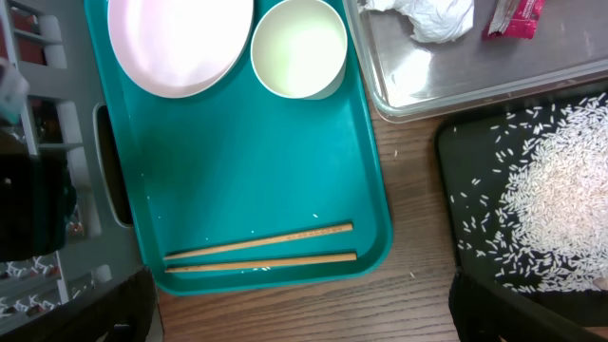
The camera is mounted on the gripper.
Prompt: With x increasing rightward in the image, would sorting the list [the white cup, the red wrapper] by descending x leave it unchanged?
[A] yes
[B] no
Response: [B] no

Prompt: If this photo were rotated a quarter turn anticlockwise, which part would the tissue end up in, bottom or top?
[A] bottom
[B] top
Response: [B] top

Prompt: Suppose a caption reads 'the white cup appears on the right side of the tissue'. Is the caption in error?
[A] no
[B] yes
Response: [B] yes

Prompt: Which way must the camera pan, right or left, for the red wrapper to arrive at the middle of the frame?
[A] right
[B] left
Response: [A] right

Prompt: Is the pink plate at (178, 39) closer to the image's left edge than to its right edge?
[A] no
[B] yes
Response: [B] yes

